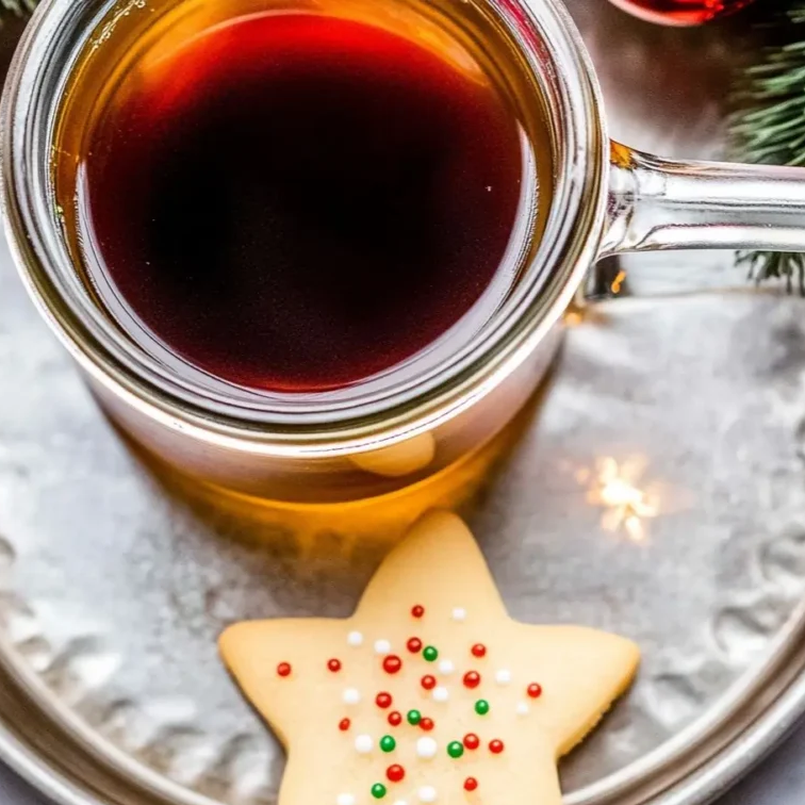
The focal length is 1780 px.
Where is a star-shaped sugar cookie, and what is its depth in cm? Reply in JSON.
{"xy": [426, 692], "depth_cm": 29.8}
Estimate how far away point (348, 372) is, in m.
0.276
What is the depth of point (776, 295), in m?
0.309
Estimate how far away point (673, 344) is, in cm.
30.7
